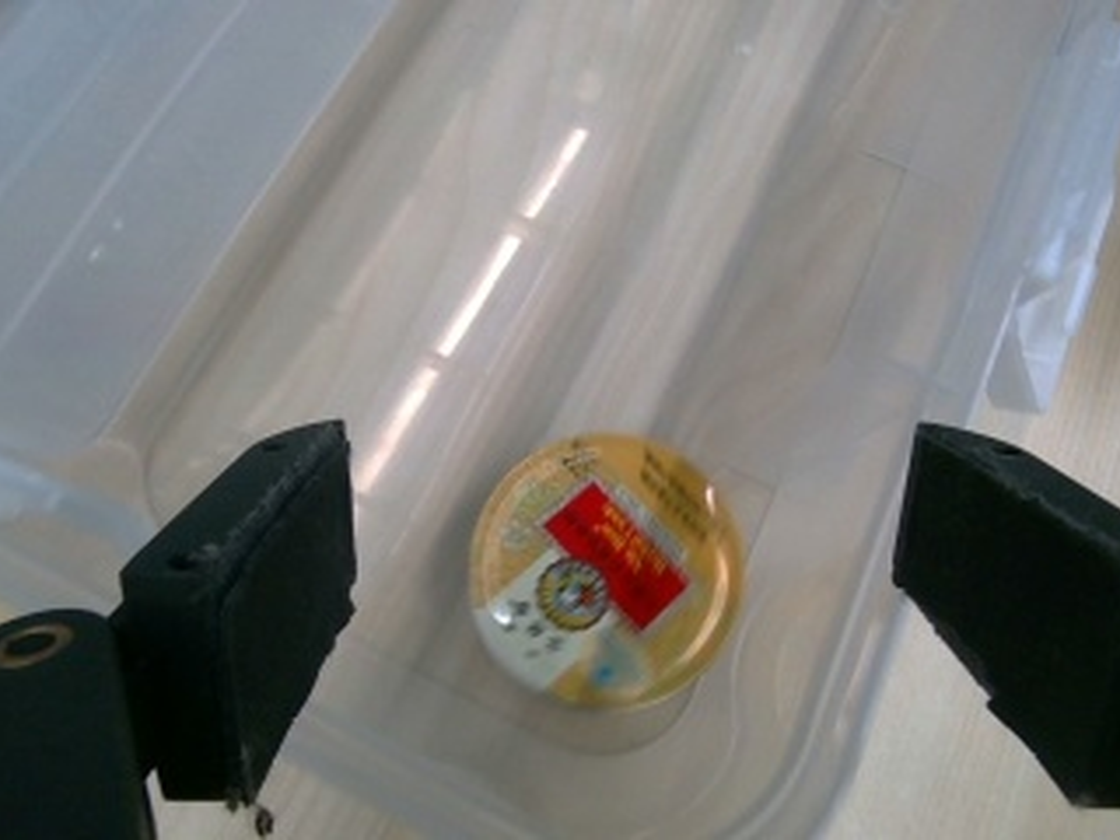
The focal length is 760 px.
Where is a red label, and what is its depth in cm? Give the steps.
Location: (607, 572)
Endpoints: (570, 502), (664, 606)
Span in pixels = √((664 - 570)² + (606 - 502)²) = 140 px
Actual span ≈ 3.6 cm
Depth = focal length × actual span / span in pixels = 760 × 3.6 / 140 = 19.5 cm
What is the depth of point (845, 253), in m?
0.250
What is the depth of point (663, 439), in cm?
23.2
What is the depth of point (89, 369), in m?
0.237
